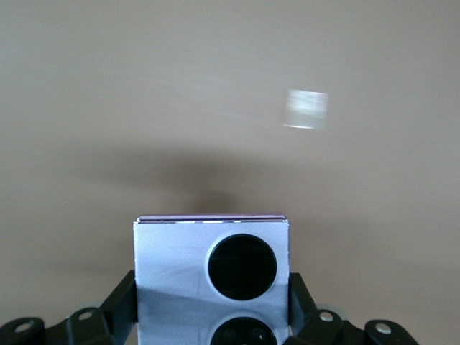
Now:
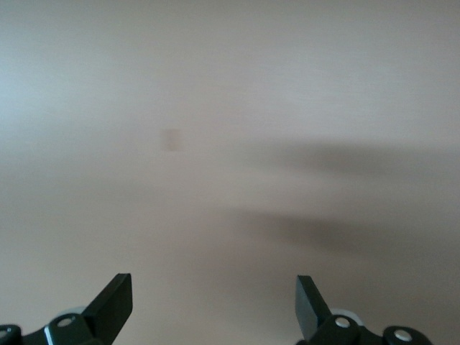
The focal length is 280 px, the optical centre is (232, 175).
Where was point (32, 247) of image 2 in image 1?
out of view
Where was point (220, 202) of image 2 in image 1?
[377, 214]
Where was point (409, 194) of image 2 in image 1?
out of view
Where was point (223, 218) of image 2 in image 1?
[377, 237]
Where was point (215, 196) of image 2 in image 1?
[371, 205]
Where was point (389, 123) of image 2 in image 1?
out of view
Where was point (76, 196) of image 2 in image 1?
[77, 194]
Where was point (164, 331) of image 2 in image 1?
out of view
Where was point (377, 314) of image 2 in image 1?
out of view
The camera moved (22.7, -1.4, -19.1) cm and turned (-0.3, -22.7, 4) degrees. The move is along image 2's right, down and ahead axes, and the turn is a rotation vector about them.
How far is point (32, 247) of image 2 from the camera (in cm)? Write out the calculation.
In image 1: out of view, so can't triangulate
Depth ≈ 52.3 cm
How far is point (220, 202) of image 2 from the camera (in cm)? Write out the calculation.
In image 1: (377, 214)
Lens distortion: small
Without the rotation = (377, 214) rotated by (0.3, 22.7, -4) degrees = (570, 208)
Parallax in x = 570 - 220 = 350 px
Pixels from centre = 570 - 232 = 338 px
Depth = (focal length · move right - pixels from centre · move ahead) / parallax = (280 · 22.7 - 338 · (-19.1)) / 350 = (6356 - (-6455.8)) / 350 = 12811.8 / 350 = 36.6 cm
